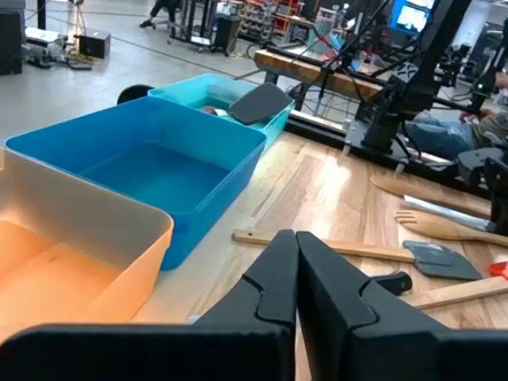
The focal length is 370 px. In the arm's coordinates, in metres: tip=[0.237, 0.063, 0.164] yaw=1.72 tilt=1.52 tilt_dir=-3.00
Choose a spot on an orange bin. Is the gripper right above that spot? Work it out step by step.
Orange bin: at (26, 249)
Going straight down, the gripper lands: below the picture
Error right in the picture ≈ -0.176 m
Error up in the picture ≈ 0.169 m
Picture right, in the arm's axes = (cos(yaw), sin(yaw)) = (cos(1.72), sin(1.72)) = (-0.149, 0.989)
Picture up, in the arm's axes = (-sin(yaw), cos(yaw)) = (-0.989, -0.149)
Move = error right × picture right + error up × picture up = -0.176 × (-0.149, 0.989) + 0.169 × (-0.989, -0.149) = (-0.141, -0.199) m
New position = tip + move = (0.237, 0.063) + (-0.141, -0.199) = (0.096, -0.136) m
Distance to move = √((-0.141)² + (-0.199)²) = 0.244 m
Lined up (within 0.02 m)? 0.244 ≥ 0.02, so no
